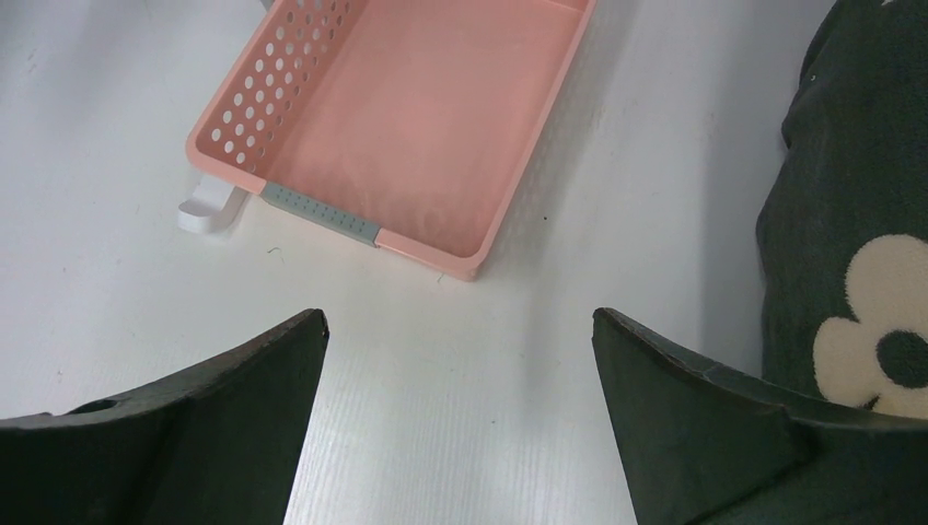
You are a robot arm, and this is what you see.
Input: What is the separation between the fingertips and the large black flower-print blanket at 842,223 in m? Roughly is fine. Answer in JSON.
Output: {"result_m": 0.20}
Input: depth of the pink basket at 372,120
I need it in m. Roughly is fine. Answer in JSON.
Output: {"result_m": 0.39}
Input: Left or right: where is the pink basket at 372,120 relative to the jaws? Answer in JSON.
Output: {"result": "left"}
